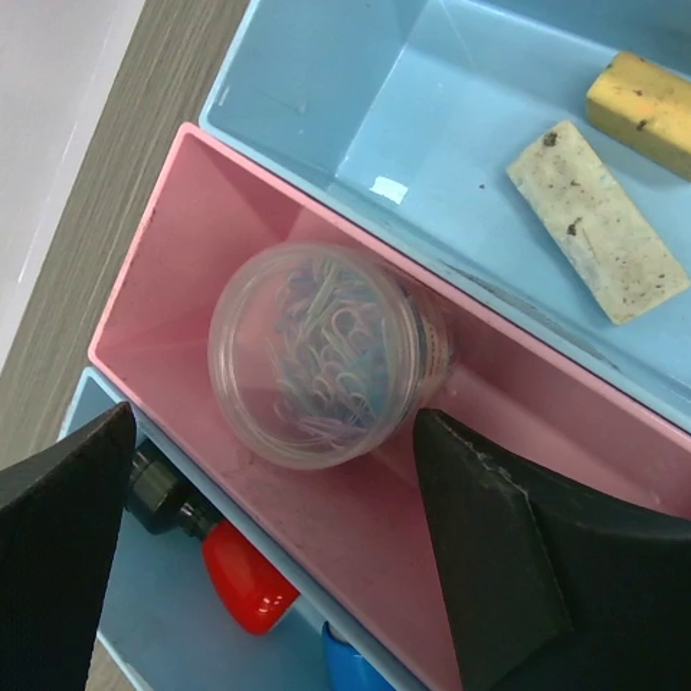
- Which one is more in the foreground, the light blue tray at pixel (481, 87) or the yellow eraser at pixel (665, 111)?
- The yellow eraser
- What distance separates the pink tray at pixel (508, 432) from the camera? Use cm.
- 17.3 cm
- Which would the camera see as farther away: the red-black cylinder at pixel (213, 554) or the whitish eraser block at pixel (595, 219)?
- The red-black cylinder
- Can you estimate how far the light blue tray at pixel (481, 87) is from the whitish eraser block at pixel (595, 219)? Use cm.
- 5.9 cm
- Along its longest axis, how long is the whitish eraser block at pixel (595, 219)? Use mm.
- 54 mm
